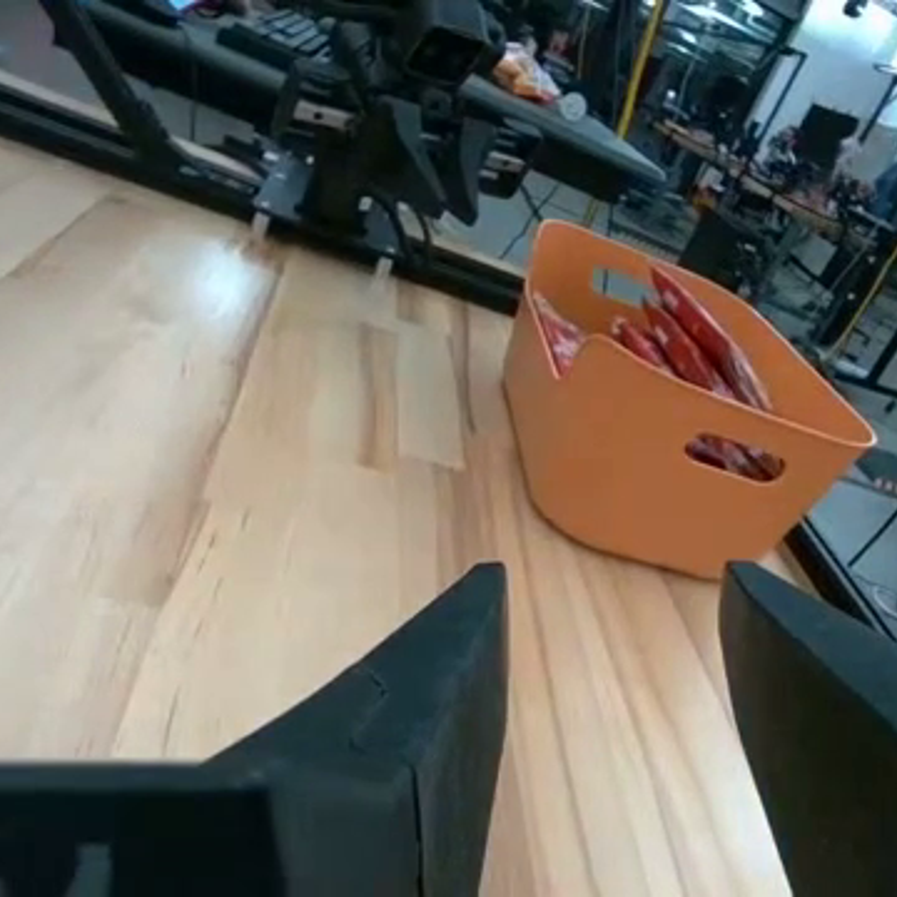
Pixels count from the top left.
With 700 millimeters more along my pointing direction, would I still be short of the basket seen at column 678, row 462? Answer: Nope
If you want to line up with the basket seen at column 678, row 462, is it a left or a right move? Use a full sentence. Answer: Measured against the claw, the basket seen at column 678, row 462 lies right.
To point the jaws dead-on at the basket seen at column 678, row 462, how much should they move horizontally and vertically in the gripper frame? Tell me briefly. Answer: It's 58 millimeters to the right and 98 millimeters down.
